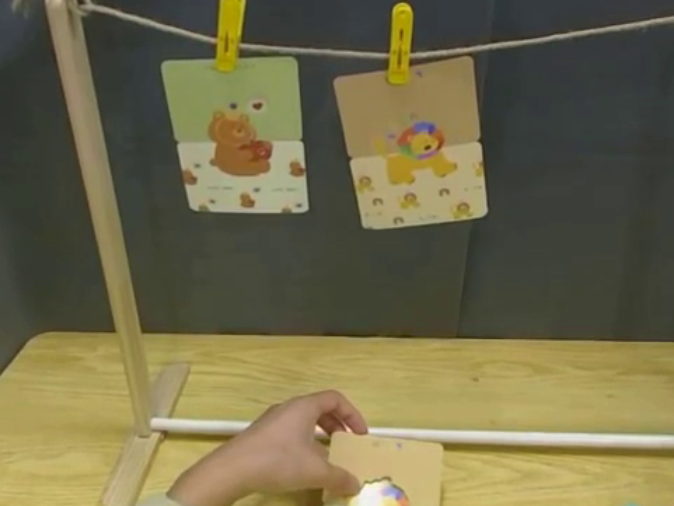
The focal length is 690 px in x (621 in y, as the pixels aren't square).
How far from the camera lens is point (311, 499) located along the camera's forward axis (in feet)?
1.937

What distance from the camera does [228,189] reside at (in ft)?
1.768

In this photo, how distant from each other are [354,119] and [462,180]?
3.71 inches

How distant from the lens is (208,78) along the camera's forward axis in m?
0.489

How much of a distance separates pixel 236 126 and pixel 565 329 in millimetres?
494

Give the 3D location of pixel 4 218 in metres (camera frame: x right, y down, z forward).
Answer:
(-0.364, -0.042, 0.743)

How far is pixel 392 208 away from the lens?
528 mm

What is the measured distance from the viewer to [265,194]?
1.760 feet

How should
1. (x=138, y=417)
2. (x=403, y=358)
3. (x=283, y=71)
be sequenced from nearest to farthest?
(x=283, y=71) < (x=138, y=417) < (x=403, y=358)

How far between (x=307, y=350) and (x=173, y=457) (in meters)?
0.219

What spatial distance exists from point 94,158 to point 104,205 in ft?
0.143

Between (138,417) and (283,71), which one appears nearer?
(283,71)

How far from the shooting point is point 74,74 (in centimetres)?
49.3

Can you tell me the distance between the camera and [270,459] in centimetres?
50.0

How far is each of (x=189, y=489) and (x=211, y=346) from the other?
0.372 metres

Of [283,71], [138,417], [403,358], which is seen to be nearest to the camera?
[283,71]

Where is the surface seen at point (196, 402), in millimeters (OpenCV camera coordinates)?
(-152, 179, 735)

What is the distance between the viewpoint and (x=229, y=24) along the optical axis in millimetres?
460

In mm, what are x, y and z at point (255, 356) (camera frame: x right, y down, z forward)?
(-98, 138, 817)

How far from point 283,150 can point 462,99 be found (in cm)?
13.6

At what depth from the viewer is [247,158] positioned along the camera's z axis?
0.520 meters

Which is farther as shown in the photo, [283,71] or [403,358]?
[403,358]
